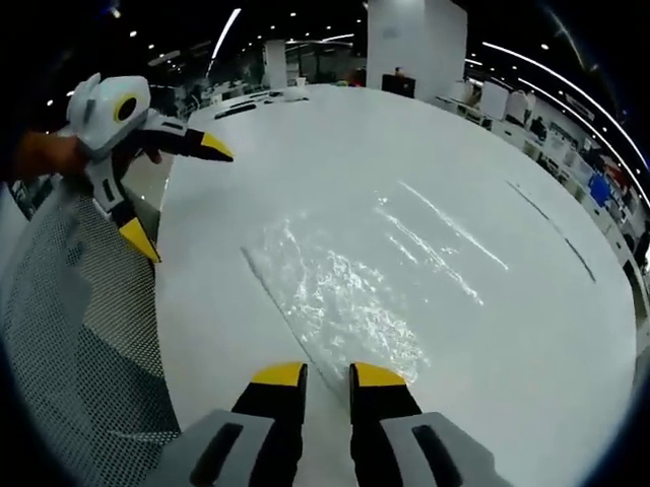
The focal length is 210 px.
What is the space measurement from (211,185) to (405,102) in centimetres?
95.6

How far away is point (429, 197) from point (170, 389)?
328mm

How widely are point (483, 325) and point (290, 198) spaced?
23.1 centimetres

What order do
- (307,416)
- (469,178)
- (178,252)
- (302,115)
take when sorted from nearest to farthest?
(307,416)
(178,252)
(469,178)
(302,115)

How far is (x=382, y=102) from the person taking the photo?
0.680 meters

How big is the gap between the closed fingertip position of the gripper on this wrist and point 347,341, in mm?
9

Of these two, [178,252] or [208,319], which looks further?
[178,252]

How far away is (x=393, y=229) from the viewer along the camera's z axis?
202mm

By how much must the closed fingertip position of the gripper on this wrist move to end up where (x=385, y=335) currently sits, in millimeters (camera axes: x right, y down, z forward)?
(30, -2, 10)

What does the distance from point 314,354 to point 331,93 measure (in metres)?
1.081

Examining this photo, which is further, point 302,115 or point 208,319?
point 302,115

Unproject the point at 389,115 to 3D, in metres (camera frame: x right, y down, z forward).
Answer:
(0.193, -0.434, 0.525)

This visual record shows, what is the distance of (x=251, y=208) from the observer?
0.224m

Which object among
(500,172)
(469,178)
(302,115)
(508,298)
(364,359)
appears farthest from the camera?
(302,115)

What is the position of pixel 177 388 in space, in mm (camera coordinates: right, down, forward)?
(-107, 94, 105)

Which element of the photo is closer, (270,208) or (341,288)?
(341,288)

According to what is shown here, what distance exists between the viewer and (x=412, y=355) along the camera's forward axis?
0.416ft

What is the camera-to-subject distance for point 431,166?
29.8 centimetres

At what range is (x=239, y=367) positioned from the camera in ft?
0.400

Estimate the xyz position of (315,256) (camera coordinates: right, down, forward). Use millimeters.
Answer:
(-9, -2, 181)

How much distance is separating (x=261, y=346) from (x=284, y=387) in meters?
0.057

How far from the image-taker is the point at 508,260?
0.177 meters

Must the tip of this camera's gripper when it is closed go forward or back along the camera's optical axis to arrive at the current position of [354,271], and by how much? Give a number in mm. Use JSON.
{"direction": "forward", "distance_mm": 44}

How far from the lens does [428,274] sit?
0.169 metres

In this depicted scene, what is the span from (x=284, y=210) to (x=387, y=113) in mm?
568

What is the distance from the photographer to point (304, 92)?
0.657 metres

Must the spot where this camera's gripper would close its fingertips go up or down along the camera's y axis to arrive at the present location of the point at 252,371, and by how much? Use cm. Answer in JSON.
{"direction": "down", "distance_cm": 1.9}
